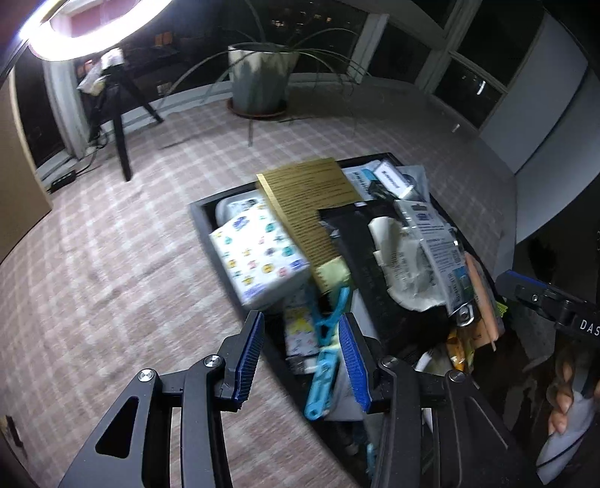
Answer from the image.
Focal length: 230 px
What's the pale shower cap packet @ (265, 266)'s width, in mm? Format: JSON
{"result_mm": 54}

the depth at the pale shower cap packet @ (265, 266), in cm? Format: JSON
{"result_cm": 16.2}

